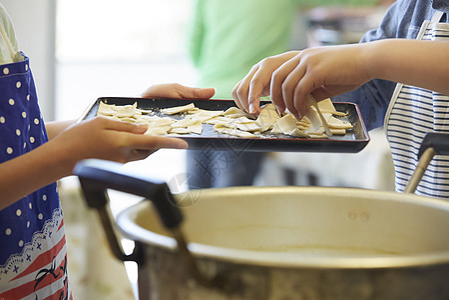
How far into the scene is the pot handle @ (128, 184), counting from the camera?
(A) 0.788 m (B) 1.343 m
(A)

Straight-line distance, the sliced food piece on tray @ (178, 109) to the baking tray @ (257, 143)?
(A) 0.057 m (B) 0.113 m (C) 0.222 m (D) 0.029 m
(C)

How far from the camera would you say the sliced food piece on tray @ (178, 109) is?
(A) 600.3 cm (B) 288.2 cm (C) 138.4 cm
(C)

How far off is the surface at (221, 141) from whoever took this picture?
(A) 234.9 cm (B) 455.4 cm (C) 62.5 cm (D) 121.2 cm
(D)

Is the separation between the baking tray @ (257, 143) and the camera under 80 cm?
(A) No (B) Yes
(A)

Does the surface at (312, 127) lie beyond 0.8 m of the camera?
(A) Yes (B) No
(A)

